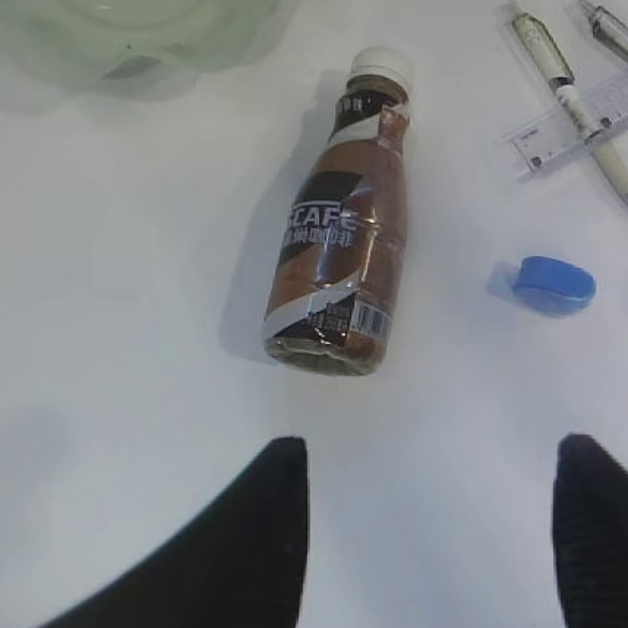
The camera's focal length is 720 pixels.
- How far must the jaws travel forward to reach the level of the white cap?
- 28.8 cm.
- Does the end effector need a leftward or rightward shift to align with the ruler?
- right
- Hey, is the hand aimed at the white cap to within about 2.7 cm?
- No.
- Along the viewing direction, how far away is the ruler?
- The ruler sits about 42.2 cm away.
